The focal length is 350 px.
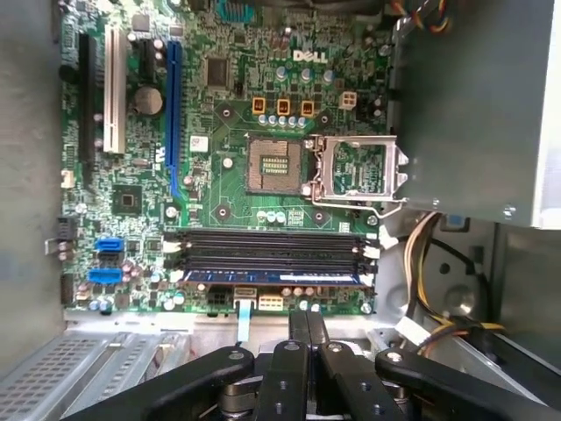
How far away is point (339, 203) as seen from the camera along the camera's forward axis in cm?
27.2

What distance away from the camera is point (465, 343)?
0.786ft

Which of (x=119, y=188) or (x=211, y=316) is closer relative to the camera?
(x=119, y=188)

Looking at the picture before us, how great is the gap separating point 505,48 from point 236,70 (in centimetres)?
17.3

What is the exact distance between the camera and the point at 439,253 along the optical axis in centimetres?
29.4

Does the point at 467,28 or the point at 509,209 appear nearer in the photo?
the point at 509,209

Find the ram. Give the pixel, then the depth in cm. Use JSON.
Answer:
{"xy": [272, 275], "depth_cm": 25.8}

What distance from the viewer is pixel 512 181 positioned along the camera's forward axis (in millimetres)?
148

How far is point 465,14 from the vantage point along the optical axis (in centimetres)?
18.6

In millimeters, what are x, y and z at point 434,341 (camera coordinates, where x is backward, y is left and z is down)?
(-252, -112, 93)

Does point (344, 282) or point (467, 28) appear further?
point (344, 282)

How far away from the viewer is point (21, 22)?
0.212 m

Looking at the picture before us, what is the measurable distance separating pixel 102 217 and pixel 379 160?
0.712 ft

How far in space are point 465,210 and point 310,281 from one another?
0.116 meters

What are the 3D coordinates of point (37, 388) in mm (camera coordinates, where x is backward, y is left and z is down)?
(-197, 140, 100)

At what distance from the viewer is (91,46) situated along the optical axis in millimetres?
241

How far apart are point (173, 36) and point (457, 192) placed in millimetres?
220

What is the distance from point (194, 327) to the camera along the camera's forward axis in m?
0.288
